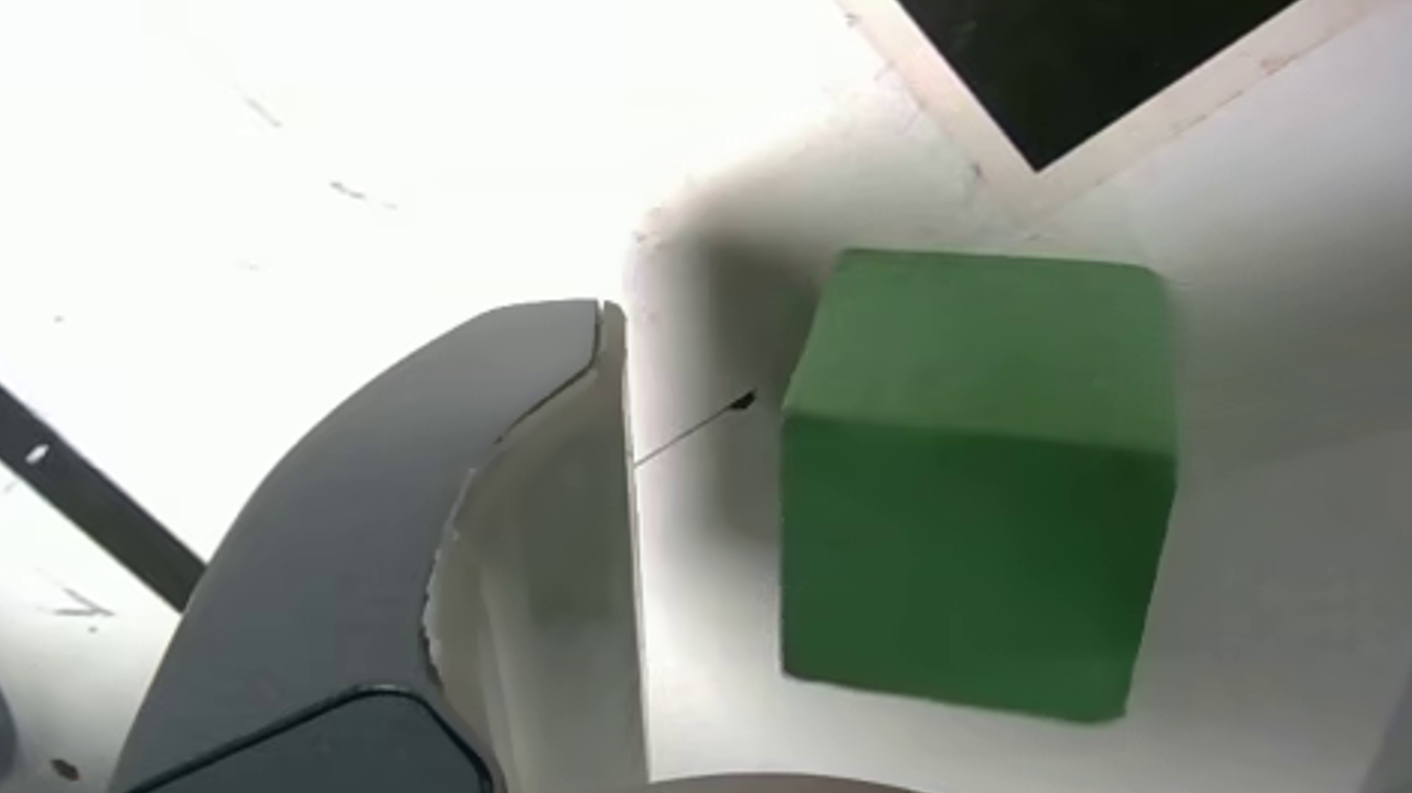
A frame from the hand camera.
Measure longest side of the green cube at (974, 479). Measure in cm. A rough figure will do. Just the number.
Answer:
5
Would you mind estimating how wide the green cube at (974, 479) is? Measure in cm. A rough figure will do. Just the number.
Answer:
4
